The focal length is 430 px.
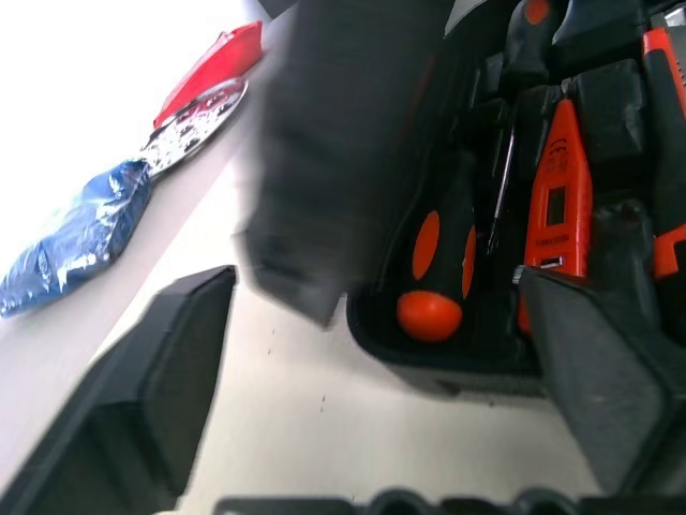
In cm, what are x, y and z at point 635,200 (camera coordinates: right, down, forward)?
(7.9, -1.6, 11.5)

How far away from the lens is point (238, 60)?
56.2cm

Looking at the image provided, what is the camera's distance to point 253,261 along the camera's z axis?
120 millimetres

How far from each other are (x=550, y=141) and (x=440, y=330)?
0.249 feet

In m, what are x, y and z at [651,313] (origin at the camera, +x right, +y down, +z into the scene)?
(0.069, 0.012, 0.095)

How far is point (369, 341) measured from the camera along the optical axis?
0.424 feet

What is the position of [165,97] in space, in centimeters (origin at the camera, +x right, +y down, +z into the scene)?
(-29.5, -26.9, 69.7)

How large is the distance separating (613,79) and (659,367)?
0.389 feet

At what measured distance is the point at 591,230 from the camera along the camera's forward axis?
4.52 inches

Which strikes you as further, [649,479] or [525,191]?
[525,191]

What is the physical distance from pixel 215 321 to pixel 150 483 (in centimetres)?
3.0

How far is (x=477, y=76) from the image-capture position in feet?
0.632

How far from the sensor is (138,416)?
63 mm

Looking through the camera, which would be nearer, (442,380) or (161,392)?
(161,392)

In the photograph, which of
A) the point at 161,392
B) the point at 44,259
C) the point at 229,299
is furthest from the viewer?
the point at 44,259

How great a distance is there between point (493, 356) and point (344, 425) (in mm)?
54

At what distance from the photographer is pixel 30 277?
373 mm

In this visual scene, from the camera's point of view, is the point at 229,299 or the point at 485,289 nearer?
the point at 229,299

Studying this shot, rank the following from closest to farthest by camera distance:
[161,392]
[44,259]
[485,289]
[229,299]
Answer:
[161,392]
[229,299]
[485,289]
[44,259]

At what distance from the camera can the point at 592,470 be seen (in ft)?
0.244

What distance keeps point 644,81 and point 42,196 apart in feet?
2.056

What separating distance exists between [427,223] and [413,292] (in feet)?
0.088

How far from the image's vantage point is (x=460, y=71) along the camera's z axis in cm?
19.8
